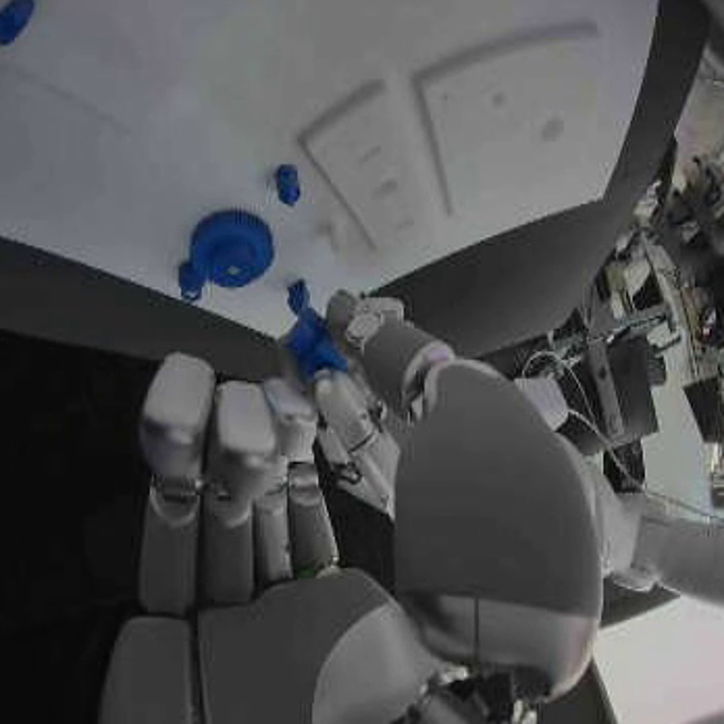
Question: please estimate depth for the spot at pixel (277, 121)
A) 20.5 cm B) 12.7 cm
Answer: B

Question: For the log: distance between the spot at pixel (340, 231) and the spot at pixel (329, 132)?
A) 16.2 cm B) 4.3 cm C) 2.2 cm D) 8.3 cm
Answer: D

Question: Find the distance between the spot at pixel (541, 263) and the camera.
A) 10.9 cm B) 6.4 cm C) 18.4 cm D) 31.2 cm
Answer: D

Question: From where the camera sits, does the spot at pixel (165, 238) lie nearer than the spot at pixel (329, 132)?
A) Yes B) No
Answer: B

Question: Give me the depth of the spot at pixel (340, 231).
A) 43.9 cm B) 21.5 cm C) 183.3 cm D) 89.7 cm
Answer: B

